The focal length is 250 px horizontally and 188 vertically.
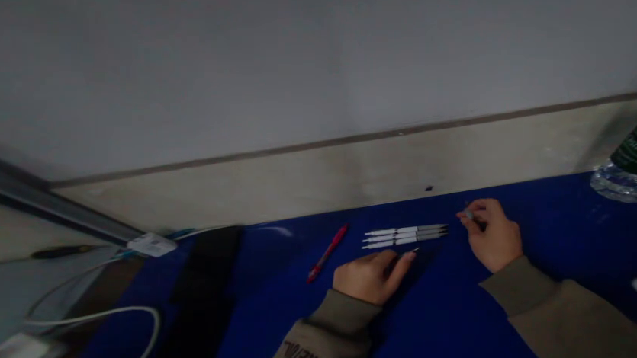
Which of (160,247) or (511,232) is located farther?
(160,247)

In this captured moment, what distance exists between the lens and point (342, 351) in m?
0.248

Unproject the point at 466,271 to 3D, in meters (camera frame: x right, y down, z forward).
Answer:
(0.211, 0.179, 0.307)

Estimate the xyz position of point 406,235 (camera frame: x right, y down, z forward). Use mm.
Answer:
(141, 125, 382)

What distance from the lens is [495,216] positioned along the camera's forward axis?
0.275m

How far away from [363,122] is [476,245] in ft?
0.914

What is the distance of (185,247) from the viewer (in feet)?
1.810

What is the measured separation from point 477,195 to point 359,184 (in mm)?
244

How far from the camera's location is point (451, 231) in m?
0.361

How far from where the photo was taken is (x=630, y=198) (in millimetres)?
292

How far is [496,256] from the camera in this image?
0.254 m

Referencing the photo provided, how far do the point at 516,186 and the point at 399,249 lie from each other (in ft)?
0.998

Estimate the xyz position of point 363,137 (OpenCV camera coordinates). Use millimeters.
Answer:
(67, -81, 372)

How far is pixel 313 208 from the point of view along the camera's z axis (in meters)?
0.525

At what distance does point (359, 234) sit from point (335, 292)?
0.490ft

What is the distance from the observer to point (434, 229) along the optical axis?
36.8 cm

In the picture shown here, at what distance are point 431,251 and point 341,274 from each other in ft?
0.488

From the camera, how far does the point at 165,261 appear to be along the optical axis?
544mm

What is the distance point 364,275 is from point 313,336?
0.095 meters
